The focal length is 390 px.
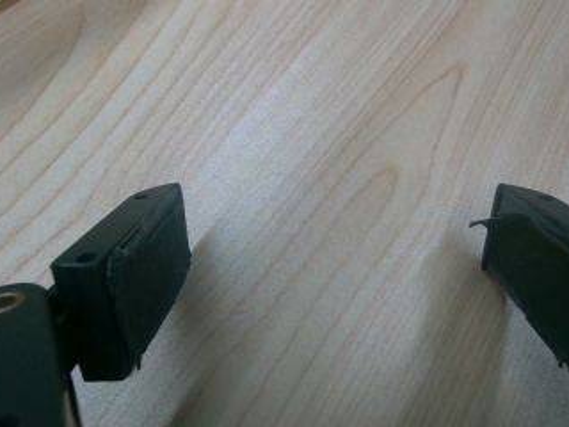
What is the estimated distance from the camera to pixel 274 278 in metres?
0.100

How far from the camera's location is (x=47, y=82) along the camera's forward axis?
0.132 meters

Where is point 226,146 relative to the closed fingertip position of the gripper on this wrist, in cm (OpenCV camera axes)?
(-3.4, -2.2, 0.7)

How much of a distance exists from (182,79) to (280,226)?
6.3 centimetres

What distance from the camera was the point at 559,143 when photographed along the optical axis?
0.371 feet

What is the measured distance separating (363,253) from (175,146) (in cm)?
6.5

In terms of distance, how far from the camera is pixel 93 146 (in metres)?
0.120

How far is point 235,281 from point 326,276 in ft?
0.077

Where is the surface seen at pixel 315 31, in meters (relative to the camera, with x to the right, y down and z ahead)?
(0.011, -0.065, 0.137)

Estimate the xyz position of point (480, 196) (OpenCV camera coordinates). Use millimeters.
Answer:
(56, -5, 107)

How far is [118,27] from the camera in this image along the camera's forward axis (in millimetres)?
142

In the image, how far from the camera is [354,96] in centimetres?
12.4

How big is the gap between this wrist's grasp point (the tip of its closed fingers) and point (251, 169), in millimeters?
30

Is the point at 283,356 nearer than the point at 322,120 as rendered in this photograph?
Yes

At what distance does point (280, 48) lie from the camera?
0.134 metres

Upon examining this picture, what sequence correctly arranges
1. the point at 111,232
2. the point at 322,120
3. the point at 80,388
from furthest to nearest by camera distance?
the point at 322,120 → the point at 80,388 → the point at 111,232

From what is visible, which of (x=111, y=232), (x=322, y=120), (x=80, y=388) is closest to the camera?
(x=111, y=232)

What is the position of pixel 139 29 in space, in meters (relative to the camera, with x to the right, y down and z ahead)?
(-0.052, -0.066, 0.141)

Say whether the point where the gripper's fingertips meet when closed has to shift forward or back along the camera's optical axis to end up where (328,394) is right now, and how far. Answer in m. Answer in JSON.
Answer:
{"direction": "back", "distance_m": 0.023}

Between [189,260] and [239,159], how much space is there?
0.110 ft

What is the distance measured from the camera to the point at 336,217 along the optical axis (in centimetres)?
10.6

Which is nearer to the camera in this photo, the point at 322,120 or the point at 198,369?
the point at 198,369

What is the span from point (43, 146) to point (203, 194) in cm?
5.3

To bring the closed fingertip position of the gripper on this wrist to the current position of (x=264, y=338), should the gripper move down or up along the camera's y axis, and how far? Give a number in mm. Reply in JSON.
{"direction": "down", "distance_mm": 28}

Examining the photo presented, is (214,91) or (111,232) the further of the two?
(214,91)

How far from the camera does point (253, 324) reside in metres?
0.096

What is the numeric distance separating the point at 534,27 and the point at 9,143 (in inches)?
7.11
